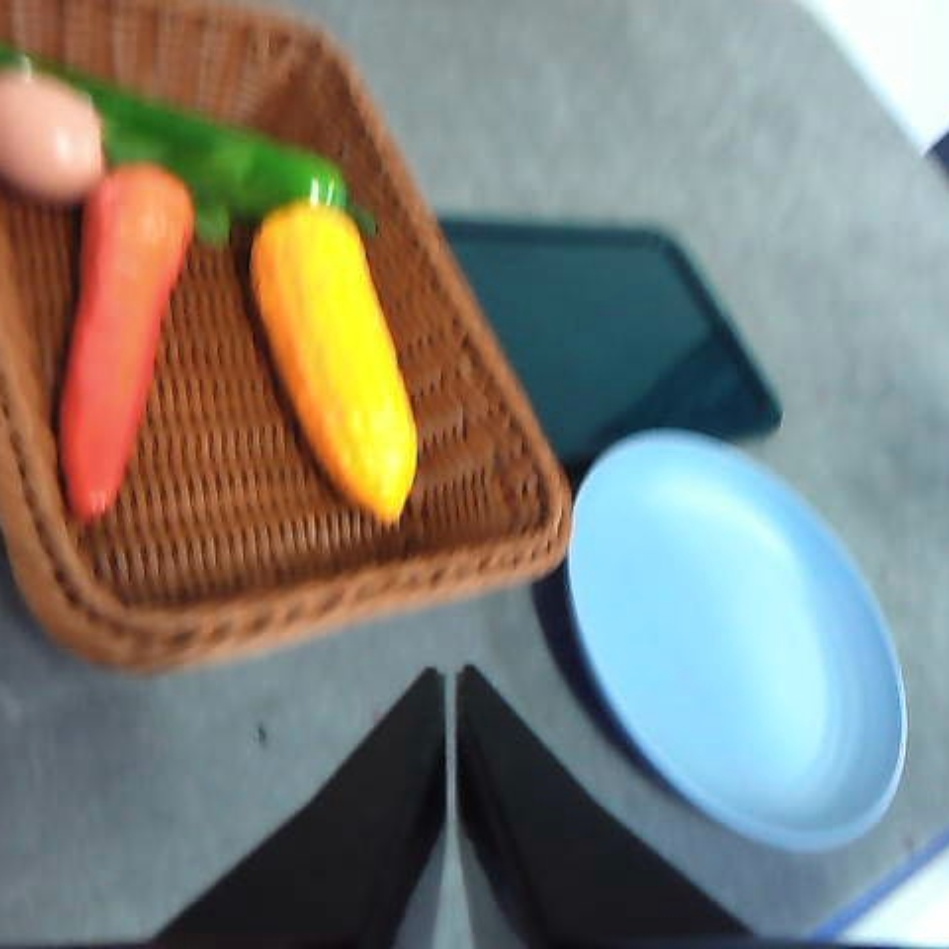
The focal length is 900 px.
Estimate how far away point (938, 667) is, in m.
0.520
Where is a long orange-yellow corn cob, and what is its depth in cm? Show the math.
Location: (335, 356)
Opposite edges: (288, 206), (386, 524)
Size in the image = sqrt((386 - 288)^2 + (524 - 206)^2) = 333 px
Actual size ≈ 14.1 cm
Distance = focal length * actual size / size in the image = 900 * 14.1 / 333 = 38.1 cm
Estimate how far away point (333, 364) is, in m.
0.350
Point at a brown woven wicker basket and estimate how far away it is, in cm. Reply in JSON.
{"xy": [297, 594], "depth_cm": 27.7}
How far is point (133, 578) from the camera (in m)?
0.312
